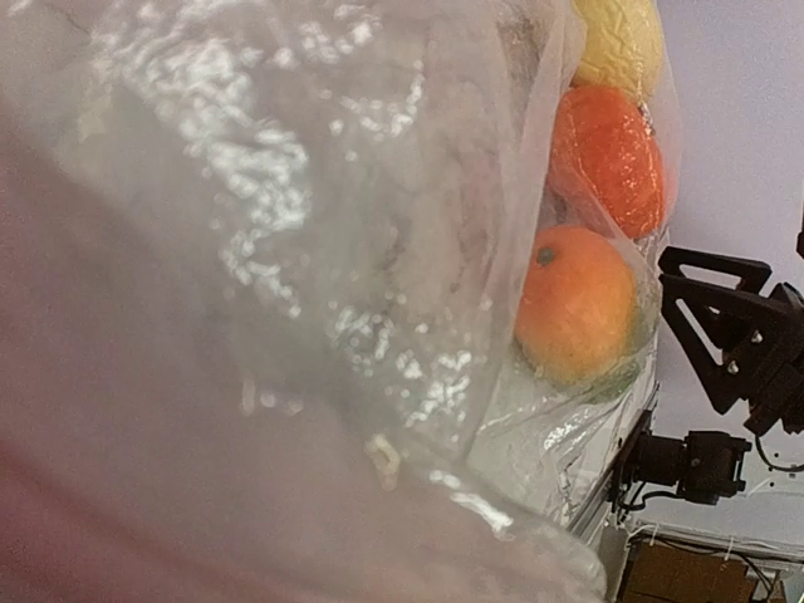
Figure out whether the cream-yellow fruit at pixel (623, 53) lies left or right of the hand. Right
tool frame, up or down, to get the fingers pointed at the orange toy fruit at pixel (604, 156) Up
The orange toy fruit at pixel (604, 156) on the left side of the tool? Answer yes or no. No
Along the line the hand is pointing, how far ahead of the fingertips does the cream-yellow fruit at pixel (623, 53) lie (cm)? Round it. About 14 cm
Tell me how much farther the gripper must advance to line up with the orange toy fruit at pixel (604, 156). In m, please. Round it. About 0.12 m
